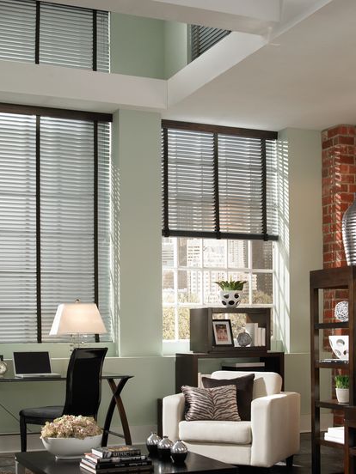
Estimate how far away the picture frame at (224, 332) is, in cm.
773.0
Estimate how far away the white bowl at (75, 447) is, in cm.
464.1
